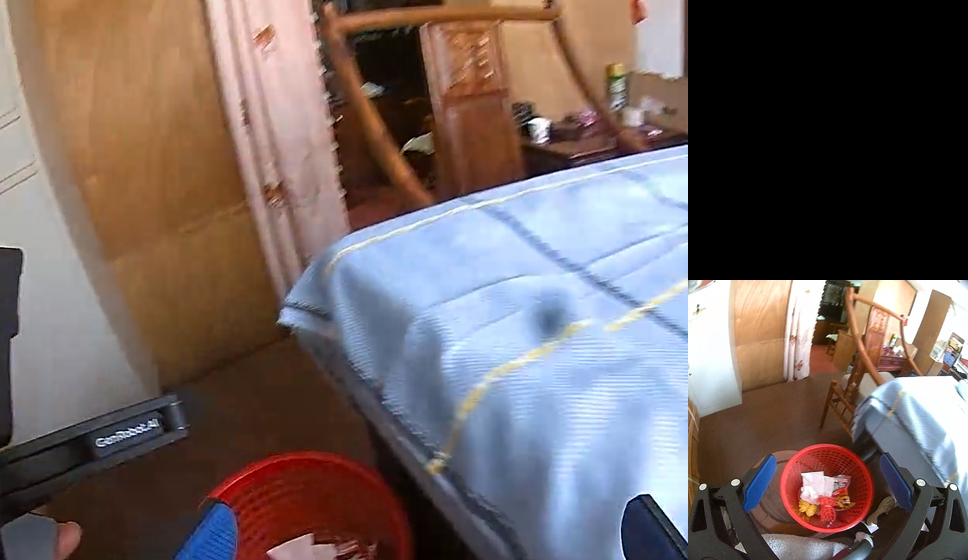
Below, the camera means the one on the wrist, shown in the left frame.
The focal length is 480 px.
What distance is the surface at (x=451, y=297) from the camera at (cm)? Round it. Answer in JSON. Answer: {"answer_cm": 25}
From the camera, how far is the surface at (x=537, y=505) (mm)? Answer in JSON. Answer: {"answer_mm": 147}
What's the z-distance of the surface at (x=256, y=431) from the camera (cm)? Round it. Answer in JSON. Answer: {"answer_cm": 130}
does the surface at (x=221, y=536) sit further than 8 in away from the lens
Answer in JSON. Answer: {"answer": false}
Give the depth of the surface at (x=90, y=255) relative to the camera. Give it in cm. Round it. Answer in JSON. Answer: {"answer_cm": 126}
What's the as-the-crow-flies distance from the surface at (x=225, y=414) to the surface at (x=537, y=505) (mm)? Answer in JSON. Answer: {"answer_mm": 1355}
